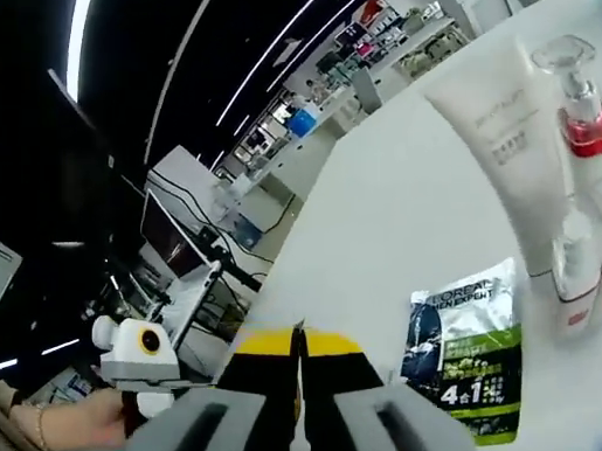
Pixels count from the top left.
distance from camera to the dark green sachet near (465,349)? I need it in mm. It's about 151 mm away.
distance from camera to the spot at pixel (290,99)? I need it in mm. It's about 5330 mm away.
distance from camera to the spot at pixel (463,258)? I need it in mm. It's about 219 mm away.
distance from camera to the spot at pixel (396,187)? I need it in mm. It's about 429 mm away.
